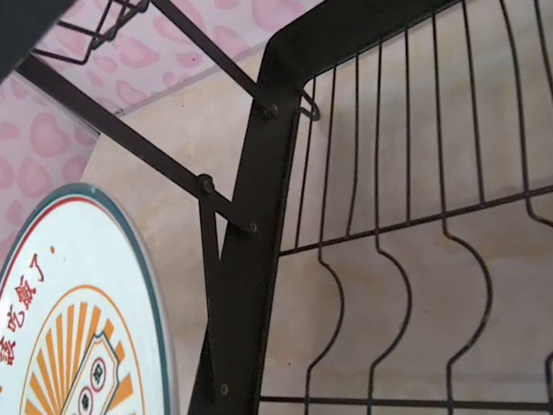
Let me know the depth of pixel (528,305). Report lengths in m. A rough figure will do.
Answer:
0.25 m
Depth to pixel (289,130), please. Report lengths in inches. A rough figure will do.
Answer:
15 in
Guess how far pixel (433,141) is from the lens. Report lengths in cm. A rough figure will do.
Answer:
32 cm
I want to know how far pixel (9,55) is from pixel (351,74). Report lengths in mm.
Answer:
316 mm
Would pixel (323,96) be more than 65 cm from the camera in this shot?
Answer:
no
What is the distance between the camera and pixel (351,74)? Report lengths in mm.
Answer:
405 mm
